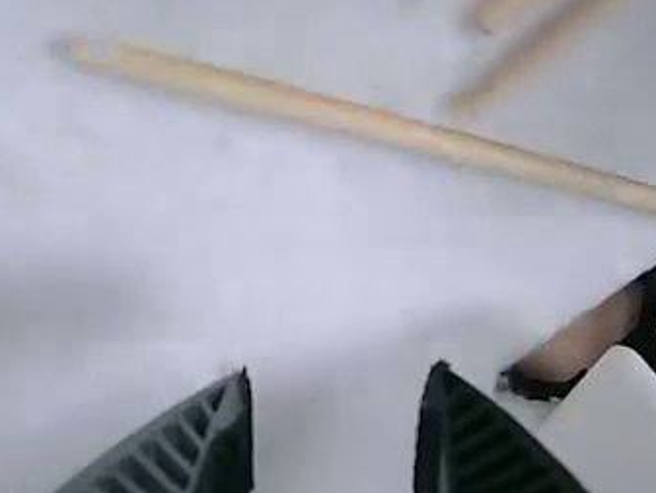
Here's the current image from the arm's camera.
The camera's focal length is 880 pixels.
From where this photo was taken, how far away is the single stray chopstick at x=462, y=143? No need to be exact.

The single stray chopstick at x=462, y=143 lies at roughly 16 centimetres from the camera.

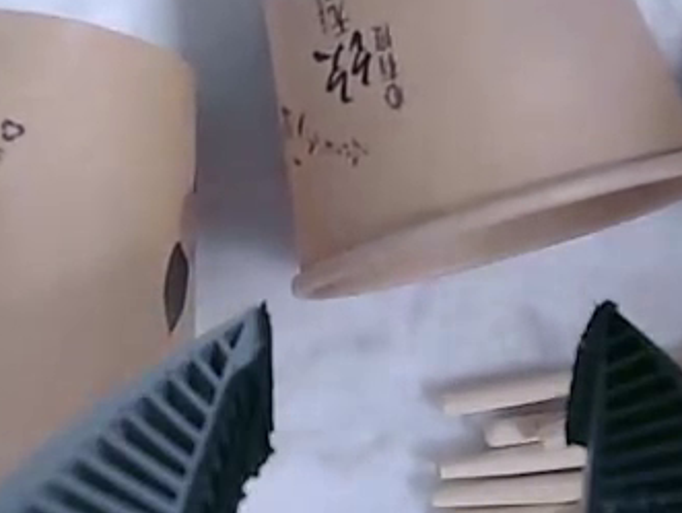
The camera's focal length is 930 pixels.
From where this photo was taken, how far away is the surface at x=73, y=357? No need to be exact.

The surface at x=73, y=357 lies at roughly 14 centimetres from the camera.

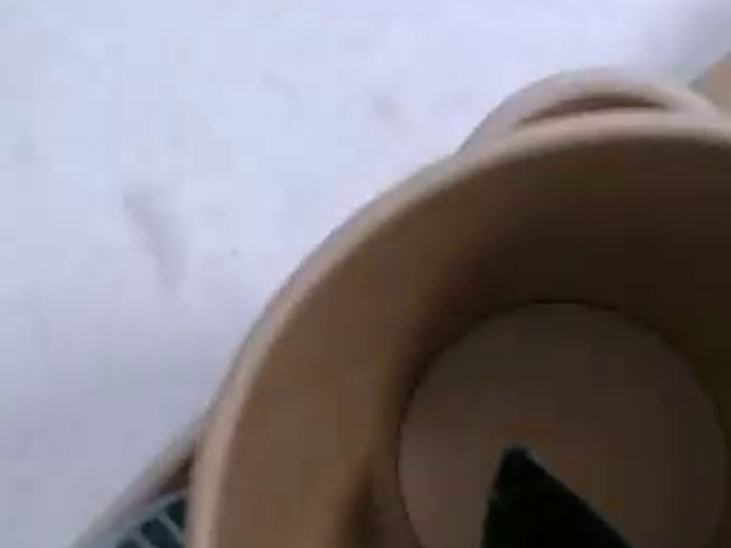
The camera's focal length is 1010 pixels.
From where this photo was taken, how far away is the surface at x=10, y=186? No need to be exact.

The surface at x=10, y=186 lies at roughly 26 centimetres from the camera.

